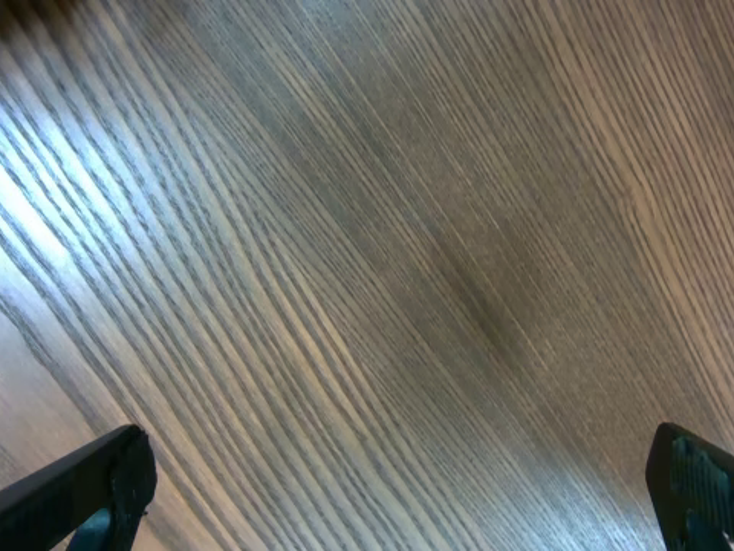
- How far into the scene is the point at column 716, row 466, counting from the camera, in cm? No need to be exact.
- 7 cm.
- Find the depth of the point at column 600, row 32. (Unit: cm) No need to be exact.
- 17 cm.
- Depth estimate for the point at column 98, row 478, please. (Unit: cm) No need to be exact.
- 8 cm.
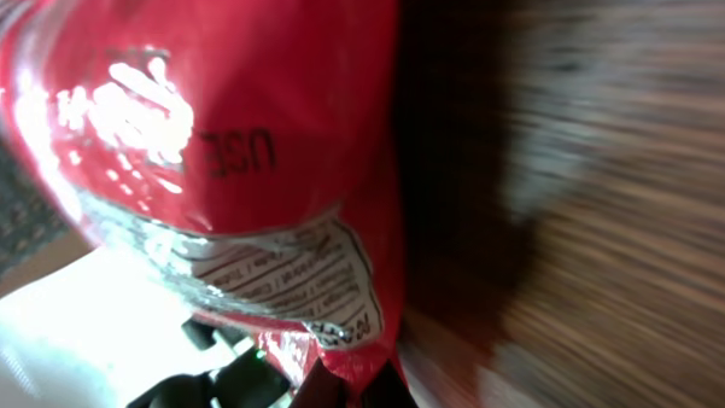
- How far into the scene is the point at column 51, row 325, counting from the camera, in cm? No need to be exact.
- 242 cm.
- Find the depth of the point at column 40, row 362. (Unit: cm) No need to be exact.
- 238 cm.
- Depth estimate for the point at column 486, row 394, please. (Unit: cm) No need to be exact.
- 8 cm.
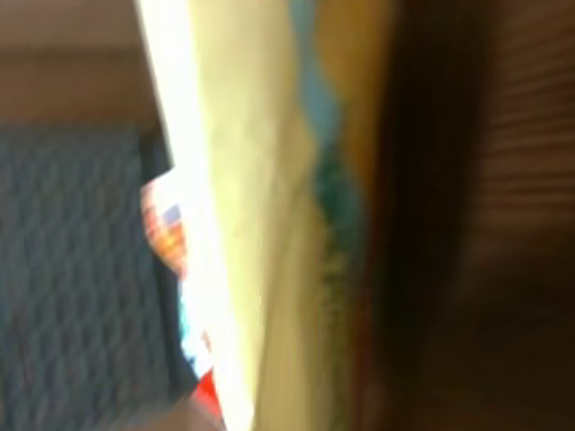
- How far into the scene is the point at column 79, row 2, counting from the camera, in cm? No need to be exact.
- 94 cm.
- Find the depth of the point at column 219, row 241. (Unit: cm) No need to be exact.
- 10 cm.
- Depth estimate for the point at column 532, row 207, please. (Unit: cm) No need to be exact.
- 12 cm.
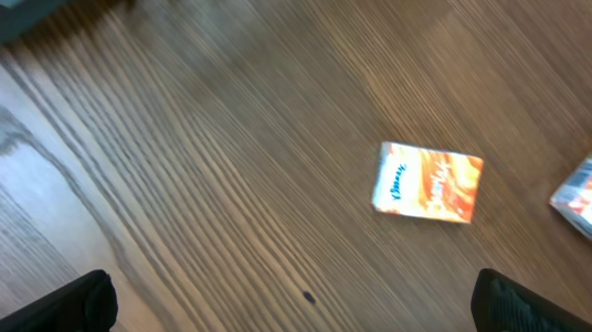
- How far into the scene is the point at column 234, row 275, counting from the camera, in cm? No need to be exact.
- 29 cm.
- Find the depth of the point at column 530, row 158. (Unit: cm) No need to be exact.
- 30 cm.
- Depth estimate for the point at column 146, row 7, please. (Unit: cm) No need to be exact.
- 27 cm.
